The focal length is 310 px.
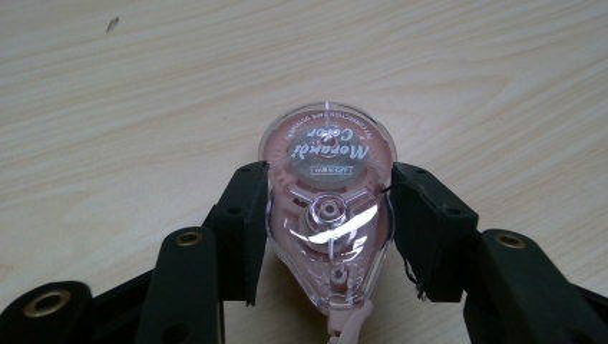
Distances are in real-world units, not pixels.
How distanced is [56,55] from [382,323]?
22.6 cm

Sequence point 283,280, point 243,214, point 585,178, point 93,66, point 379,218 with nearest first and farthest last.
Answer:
1. point 243,214
2. point 379,218
3. point 283,280
4. point 585,178
5. point 93,66

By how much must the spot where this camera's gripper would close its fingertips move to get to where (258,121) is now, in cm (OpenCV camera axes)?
(-3.2, -3.3, 4.0)

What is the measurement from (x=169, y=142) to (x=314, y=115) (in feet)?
0.25

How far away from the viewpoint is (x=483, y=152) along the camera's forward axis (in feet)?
0.47

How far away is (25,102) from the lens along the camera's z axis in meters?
0.16

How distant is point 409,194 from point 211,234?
0.05 meters

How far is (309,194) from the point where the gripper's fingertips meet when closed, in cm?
2.3

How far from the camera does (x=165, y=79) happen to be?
17.1 centimetres

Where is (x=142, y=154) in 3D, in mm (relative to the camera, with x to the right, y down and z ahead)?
(-75, -9, 145)

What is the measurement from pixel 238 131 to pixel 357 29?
0.338 feet

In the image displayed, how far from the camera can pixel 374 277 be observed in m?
0.08

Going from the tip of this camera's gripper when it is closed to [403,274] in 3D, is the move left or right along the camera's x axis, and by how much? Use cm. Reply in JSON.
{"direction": "right", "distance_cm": 2.7}

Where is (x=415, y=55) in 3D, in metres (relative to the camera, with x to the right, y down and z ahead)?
(0.064, -0.067, 0.178)

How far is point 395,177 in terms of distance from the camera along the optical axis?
0.308ft

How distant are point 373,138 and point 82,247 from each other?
0.12 metres

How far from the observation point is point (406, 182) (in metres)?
0.09

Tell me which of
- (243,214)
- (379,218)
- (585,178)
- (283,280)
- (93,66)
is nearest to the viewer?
(243,214)

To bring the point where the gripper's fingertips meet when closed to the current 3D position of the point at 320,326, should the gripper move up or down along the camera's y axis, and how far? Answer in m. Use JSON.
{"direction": "down", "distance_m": 0.045}

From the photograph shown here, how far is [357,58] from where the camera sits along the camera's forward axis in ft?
0.58

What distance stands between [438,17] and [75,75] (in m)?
0.22

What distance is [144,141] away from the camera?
0.15m

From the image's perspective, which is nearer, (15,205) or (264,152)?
(264,152)

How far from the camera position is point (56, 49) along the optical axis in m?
0.19

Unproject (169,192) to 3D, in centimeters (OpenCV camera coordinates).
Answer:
(-5.8, 0.9, 13.4)

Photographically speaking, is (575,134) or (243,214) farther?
(575,134)

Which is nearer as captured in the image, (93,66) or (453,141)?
(453,141)
